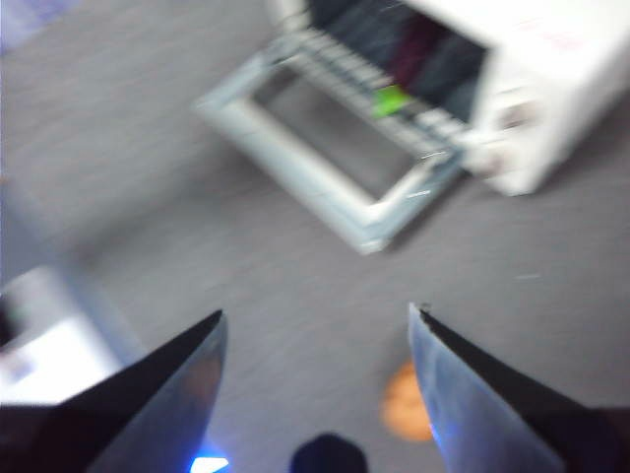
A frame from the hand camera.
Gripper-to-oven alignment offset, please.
6.0 in right and 2.1 in up

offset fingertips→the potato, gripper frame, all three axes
2.9 in right, 8.1 in down and 7.5 in forward

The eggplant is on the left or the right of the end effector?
Right

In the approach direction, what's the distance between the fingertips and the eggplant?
16.4 in

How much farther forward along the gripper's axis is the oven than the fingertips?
10.2 in

